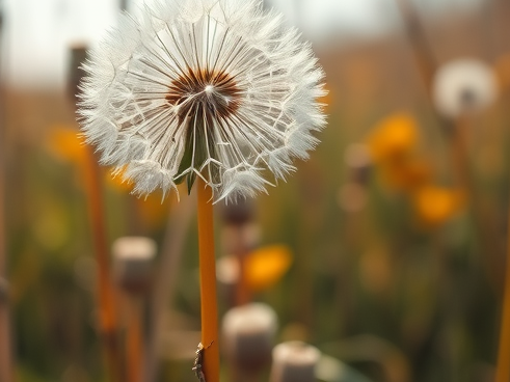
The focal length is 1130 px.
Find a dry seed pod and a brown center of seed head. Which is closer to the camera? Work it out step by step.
Dry seed pod: pixel (294, 376), depth ≈ 27.3 cm
Brown center of seed head: pixel (204, 93), depth ≈ 19.0 cm
Compare the depths: 19.0 < 27.3
Answer: brown center of seed head
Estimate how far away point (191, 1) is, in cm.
19.7
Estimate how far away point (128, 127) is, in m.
0.200
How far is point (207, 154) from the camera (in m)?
0.185
